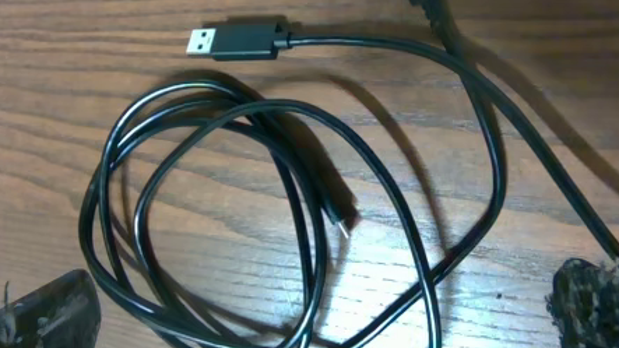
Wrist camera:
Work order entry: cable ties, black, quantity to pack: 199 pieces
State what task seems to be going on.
Probably picking up or untangling a cable
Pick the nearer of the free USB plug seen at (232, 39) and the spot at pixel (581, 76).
the spot at pixel (581, 76)
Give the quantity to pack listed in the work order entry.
199 pieces
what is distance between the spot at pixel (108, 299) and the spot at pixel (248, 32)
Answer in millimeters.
around 156 mm
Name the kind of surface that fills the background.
Brown wood-grain surface
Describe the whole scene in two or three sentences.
A black cable lies in loose loops on a brown surface with visible wood grain, with a USB-A plug with a white inside near the top and a smaller metal-tipped connector near the middle. Another stretch of dark cable runs across the right side. Dark gripper parts show at the lower left and lower right corners.
